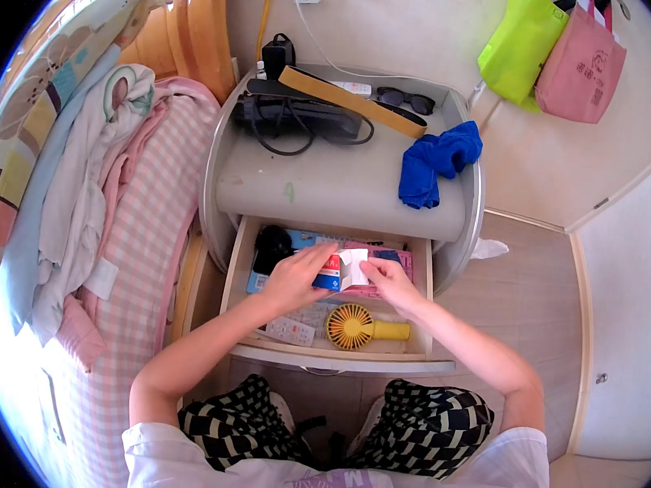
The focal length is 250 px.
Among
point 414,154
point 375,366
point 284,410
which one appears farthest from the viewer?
point 284,410

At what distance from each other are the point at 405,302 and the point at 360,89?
1.556 ft

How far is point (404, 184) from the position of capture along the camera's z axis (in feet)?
1.303

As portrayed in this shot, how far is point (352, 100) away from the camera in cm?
37.4

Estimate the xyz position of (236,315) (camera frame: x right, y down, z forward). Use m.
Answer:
(-0.134, 0.105, 0.349)

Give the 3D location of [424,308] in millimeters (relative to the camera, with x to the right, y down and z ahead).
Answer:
(145, 96, 342)

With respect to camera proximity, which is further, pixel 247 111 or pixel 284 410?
pixel 284 410

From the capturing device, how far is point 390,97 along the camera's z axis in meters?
0.517

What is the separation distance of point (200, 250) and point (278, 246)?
0.616ft

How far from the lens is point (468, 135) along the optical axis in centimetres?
37.7

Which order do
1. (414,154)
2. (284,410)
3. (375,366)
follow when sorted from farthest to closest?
(284,410)
(414,154)
(375,366)

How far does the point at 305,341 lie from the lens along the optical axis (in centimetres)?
50.8

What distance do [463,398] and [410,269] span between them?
33.3 centimetres

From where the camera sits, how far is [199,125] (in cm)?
43.5

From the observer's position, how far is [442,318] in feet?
1.081

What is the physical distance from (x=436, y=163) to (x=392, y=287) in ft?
0.766

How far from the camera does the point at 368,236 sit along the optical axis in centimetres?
61.6

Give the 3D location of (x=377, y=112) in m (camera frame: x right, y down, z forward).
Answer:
(0.088, -0.231, 0.389)

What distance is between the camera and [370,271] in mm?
390

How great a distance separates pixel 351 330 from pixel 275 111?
446 mm

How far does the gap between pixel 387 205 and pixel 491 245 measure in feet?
1.818

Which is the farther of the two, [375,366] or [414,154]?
[414,154]
